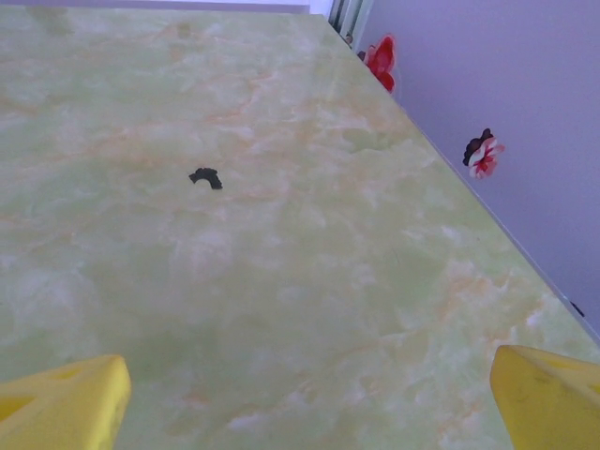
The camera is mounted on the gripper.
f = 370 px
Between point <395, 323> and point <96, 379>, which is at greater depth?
Point <395, 323> is farther.
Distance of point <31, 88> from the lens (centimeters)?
It's 24.5 cm away.
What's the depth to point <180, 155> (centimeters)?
Looks like 23.8 cm.
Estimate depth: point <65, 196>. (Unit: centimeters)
Its depth is about 20.1 cm.
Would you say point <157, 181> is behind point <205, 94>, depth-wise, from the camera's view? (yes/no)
No
